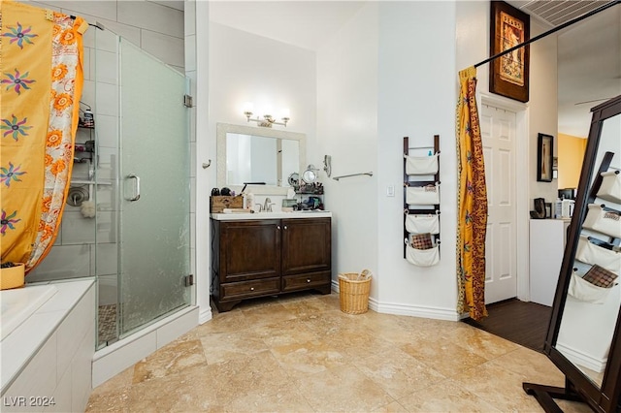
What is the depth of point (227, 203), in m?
2.795
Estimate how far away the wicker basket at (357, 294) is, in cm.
260.5
